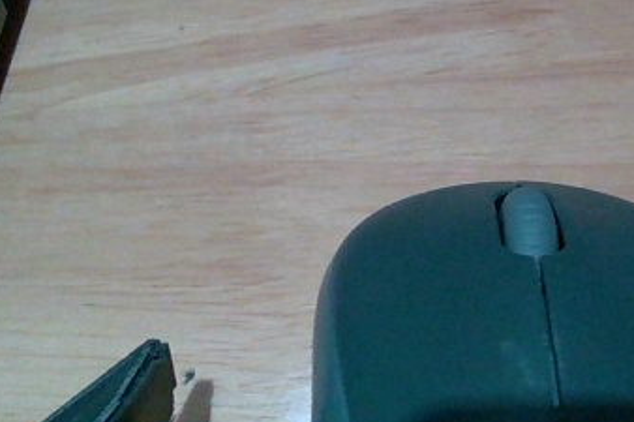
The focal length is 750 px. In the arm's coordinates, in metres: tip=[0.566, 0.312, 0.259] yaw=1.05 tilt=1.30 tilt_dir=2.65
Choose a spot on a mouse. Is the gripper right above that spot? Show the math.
Mouse: pixel (552, 419)
Spot straight below the gripper: (468, 371)
Error right in the image ~ 0.008 m
Error up in the image ~ -0.013 m
Image right, in the arm's axes = (cos(yaw), sin(yaw)) = (cos(1.05), sin(1.05)) = (0.498, 0.867)
Image up, in the arm's axes = (-sin(yaw), cos(yaw)) = (-0.867, 0.498)
Move = error right * image right + error up * image up = 0.008 * (0.498, 0.867) + (-0.013) * (-0.867, 0.498) = (0.015, 0.000) m
New position = tip + move = (0.566, 0.312) + (0.015, 0.000) = (0.581, 0.312) m
Length of the move = sqrt(0.015**2 + 0.000**2) = 0.015 m
Lined up (within 0.02 m)? 0.015 < 0.02, so yes
